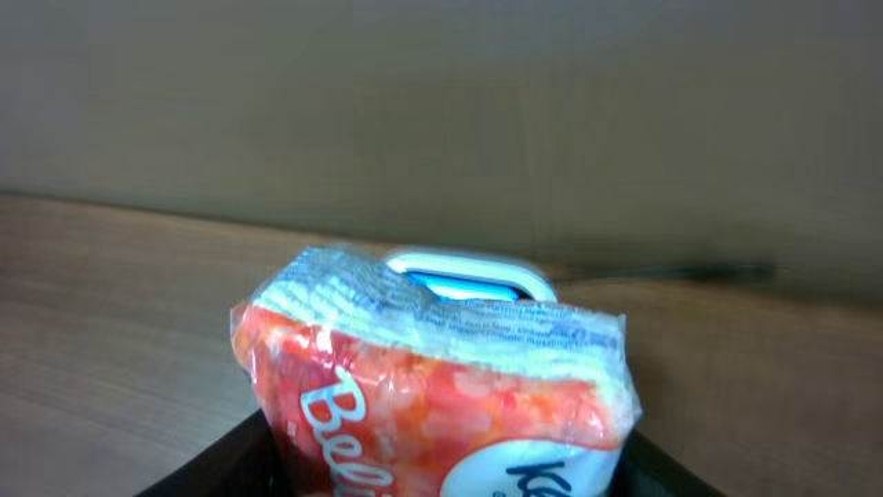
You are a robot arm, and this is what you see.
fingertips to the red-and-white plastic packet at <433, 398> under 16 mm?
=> No
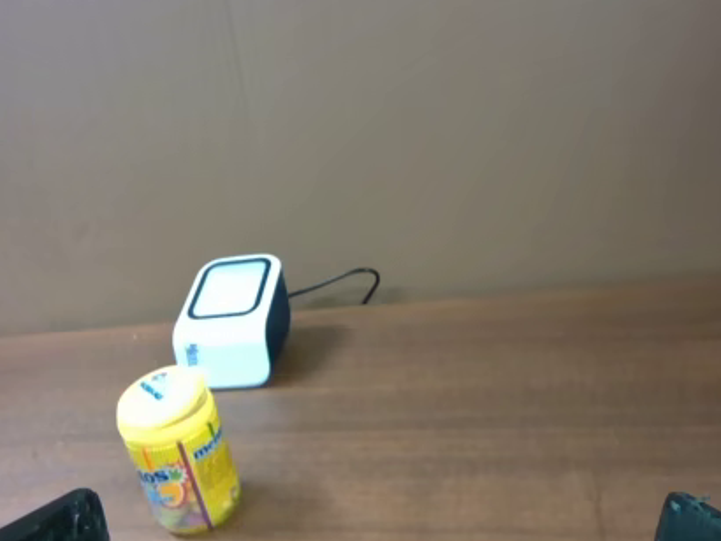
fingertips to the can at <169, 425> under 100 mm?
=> No
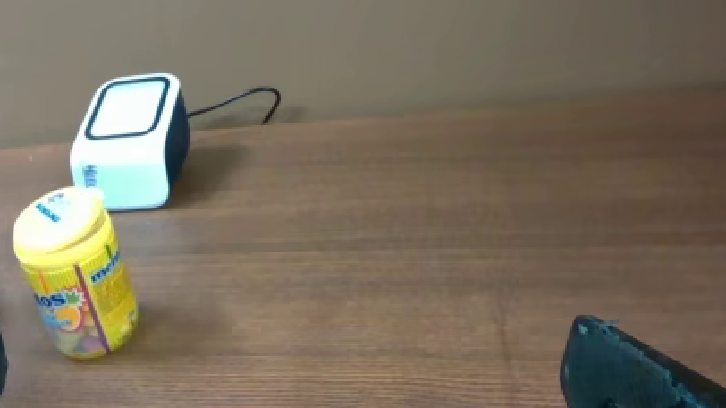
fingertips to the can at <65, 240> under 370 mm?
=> Yes
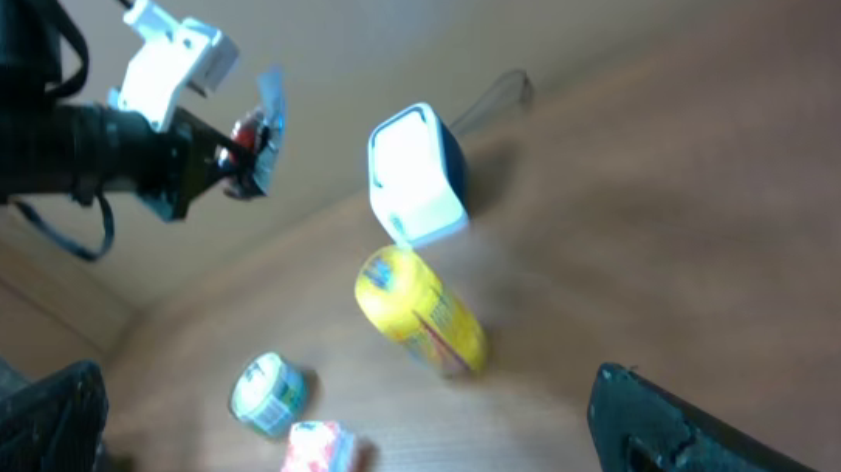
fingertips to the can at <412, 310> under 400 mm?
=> Yes
